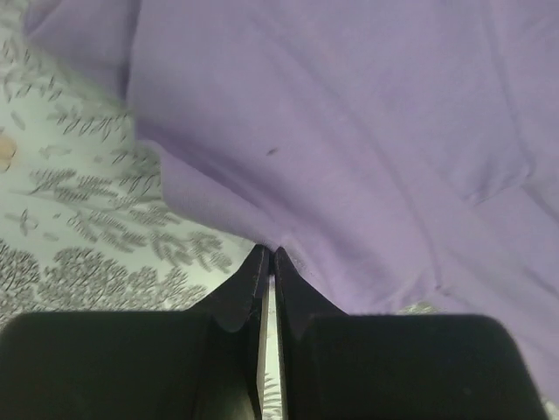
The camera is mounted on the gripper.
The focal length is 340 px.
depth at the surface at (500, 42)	0.18 meters
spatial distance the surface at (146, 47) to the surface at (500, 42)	0.18 meters
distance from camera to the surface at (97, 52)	0.14 meters
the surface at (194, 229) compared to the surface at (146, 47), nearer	the surface at (146, 47)
